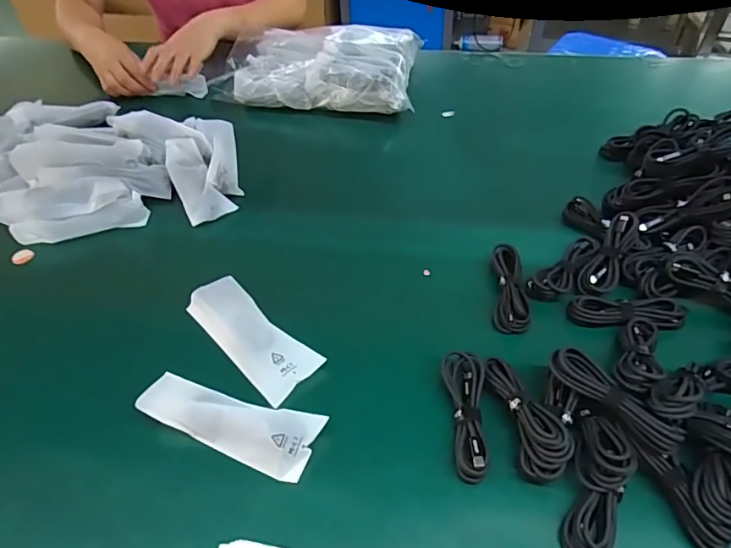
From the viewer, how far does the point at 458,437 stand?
1.378 ft

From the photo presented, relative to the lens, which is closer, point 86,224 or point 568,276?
point 568,276

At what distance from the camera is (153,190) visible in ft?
2.158

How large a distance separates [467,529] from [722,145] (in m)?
0.533

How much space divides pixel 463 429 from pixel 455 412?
18 mm

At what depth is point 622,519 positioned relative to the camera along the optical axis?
0.381 metres

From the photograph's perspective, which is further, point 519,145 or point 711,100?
point 711,100

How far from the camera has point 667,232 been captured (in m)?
0.585

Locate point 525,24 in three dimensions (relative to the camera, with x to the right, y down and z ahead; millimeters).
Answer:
(751, -1171, 2311)

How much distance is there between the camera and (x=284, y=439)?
0.411m

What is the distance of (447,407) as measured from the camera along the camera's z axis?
45.3 centimetres

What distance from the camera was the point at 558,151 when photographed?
762mm

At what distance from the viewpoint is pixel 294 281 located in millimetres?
574

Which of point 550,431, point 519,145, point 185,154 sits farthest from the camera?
point 519,145

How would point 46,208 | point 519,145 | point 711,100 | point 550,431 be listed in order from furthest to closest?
point 711,100, point 519,145, point 46,208, point 550,431

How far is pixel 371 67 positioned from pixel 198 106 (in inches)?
12.68

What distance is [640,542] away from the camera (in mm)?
373

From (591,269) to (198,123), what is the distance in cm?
57.7

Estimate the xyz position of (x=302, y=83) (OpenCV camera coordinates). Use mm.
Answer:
(-101, -304, 787)

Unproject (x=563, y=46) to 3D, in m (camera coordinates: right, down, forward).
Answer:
(0.586, -0.676, 1.463)

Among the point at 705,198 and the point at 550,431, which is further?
the point at 705,198

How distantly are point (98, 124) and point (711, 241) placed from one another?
2.853 ft

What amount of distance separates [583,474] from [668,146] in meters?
0.438
